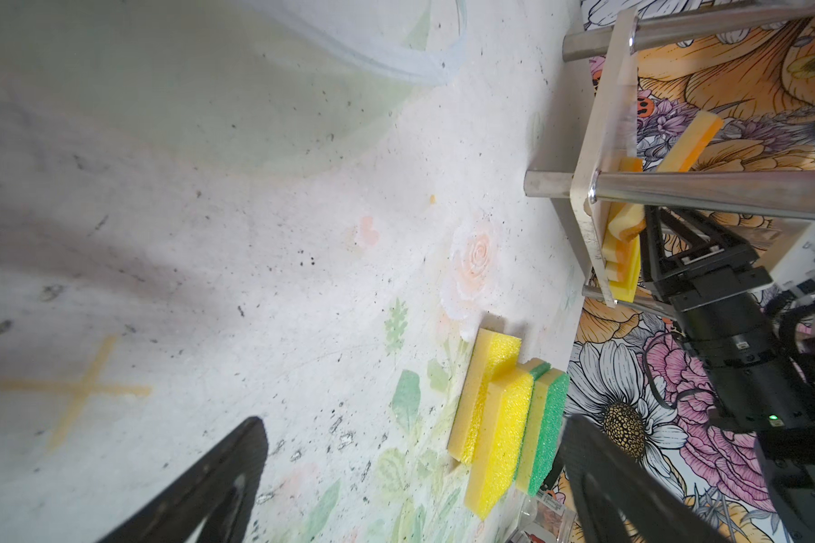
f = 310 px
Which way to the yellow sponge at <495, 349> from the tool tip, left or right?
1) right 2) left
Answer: 1
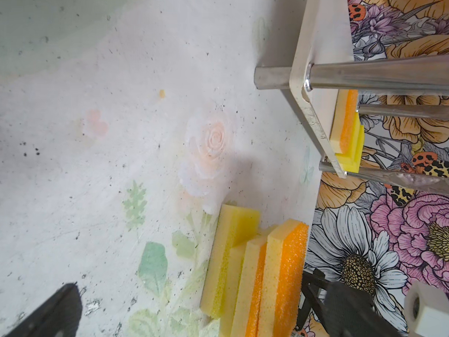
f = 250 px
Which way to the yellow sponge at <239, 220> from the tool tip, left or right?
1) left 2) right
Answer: 2
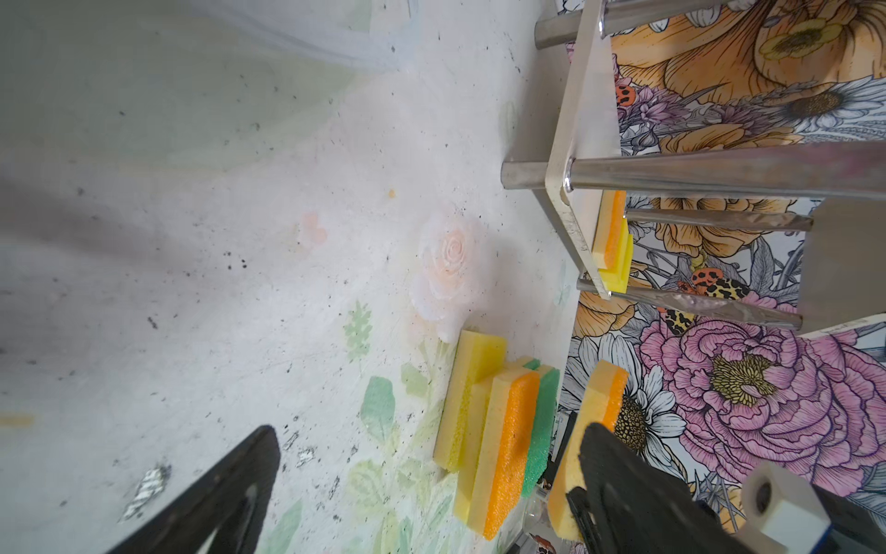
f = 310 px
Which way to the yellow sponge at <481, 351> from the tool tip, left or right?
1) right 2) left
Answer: 1
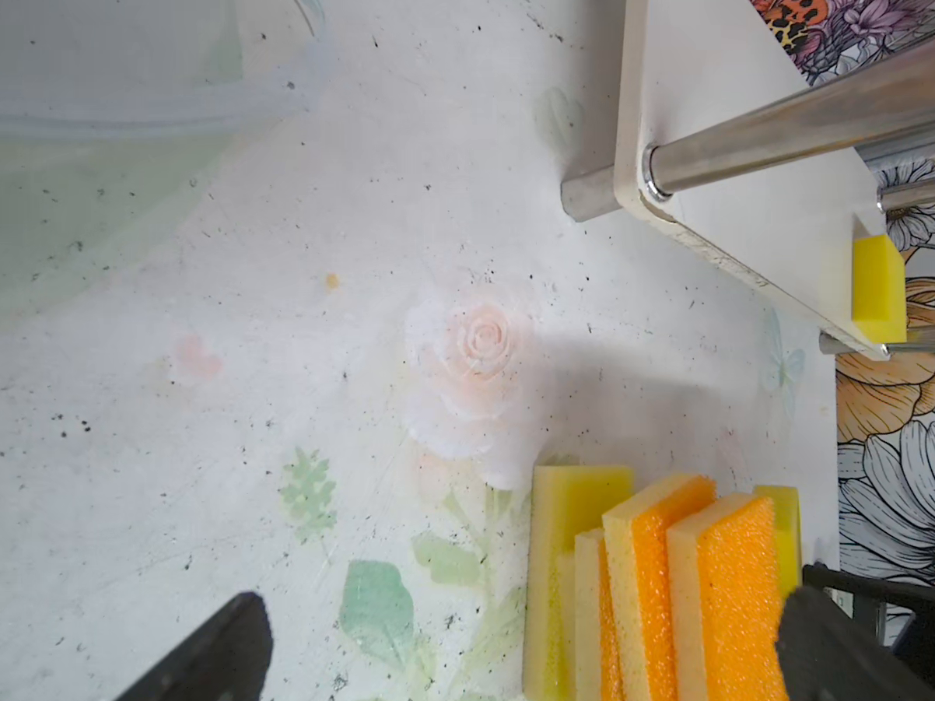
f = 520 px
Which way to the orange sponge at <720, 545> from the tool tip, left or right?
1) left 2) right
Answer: 2
